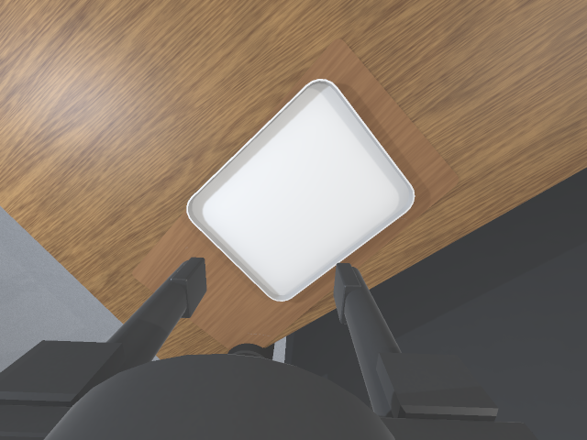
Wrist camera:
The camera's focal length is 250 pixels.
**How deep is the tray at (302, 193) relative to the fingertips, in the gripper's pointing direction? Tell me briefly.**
26.1 cm from the fingertips.

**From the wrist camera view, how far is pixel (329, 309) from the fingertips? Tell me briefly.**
35.0 cm, roughly.

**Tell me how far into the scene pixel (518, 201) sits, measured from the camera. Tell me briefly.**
It's about 38.1 cm away.

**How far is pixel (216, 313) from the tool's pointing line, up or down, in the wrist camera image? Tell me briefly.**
You need 22.8 cm down.

